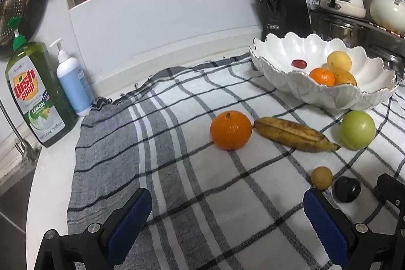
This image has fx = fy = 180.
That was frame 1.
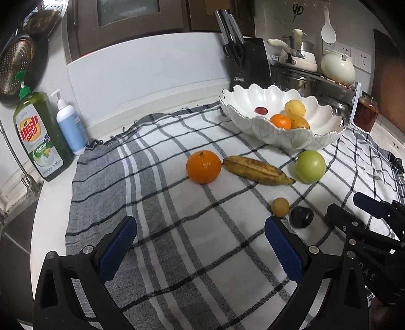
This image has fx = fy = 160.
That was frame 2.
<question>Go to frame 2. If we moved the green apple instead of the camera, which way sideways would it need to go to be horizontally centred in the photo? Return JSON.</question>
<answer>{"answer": "left"}</answer>
